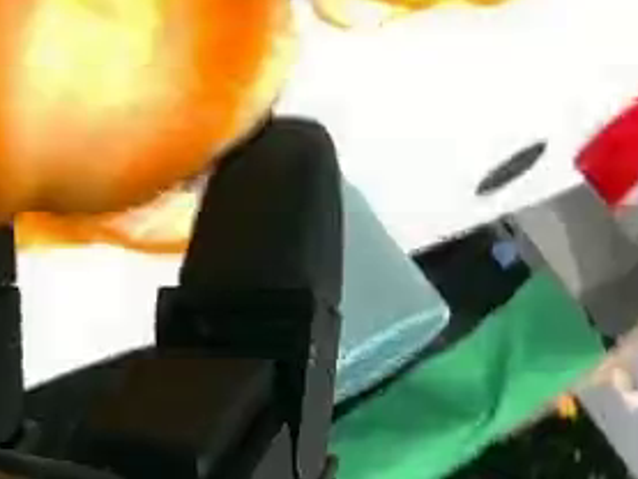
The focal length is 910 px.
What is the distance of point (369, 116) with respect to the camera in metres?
0.429

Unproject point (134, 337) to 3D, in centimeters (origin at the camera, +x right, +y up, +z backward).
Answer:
(-10.0, -5.3, -48.1)

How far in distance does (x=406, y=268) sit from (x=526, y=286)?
2.563 feet

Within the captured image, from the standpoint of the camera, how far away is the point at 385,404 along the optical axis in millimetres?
992

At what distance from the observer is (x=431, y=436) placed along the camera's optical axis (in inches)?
39.79

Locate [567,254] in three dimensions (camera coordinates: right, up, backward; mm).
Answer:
(613, -41, -2358)

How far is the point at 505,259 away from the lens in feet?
3.828

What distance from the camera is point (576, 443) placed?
3.979 m

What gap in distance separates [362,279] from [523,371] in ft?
2.507

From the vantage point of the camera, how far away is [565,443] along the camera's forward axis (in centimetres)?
399.8

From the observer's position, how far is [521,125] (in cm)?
56.8

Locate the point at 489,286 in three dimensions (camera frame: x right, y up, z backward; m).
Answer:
(0.203, -0.059, -1.131)

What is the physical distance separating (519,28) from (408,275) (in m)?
0.131

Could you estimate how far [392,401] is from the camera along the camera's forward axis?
998mm

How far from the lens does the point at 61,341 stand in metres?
0.433
